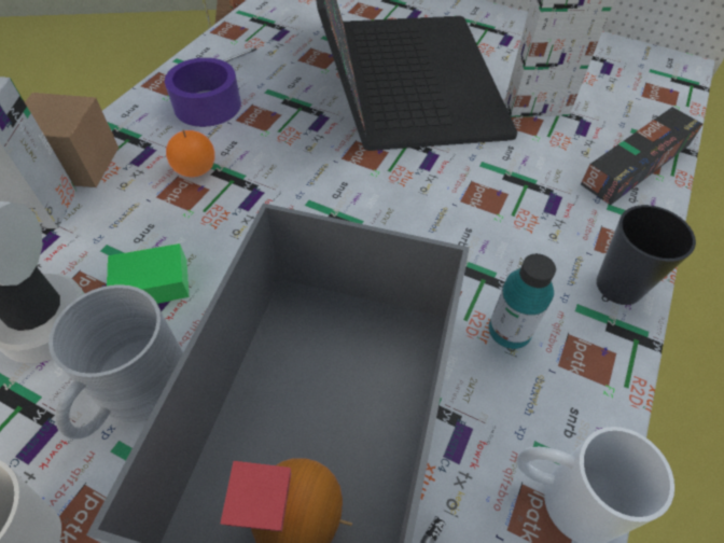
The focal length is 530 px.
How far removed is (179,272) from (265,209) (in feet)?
0.446

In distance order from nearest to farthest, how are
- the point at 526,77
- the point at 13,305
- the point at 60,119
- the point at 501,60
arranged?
the point at 13,305, the point at 60,119, the point at 526,77, the point at 501,60

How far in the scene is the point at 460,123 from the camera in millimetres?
759

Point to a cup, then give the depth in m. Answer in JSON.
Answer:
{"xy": [637, 267], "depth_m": 0.531}

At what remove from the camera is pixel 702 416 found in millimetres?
1499

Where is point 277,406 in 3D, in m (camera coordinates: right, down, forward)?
(-0.081, 0.130, 0.514)

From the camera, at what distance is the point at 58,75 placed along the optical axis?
242.2 cm

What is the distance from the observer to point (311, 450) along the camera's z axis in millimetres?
489

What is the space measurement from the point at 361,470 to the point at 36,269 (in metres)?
0.354

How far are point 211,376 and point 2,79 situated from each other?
0.379 metres

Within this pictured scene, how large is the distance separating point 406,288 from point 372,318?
53 mm

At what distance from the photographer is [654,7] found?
0.872 meters

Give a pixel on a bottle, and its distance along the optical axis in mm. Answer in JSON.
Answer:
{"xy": [523, 302], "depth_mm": 493}

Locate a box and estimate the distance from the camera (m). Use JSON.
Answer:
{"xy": [640, 155], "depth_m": 0.683}

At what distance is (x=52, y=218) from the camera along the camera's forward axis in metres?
0.634

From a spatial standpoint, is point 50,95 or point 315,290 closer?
point 315,290

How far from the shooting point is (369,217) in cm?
66.5

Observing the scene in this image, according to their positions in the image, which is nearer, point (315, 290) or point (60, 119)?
point (315, 290)

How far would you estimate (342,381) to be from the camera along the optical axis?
530 mm

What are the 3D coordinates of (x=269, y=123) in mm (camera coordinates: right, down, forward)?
(-132, -213, 771)
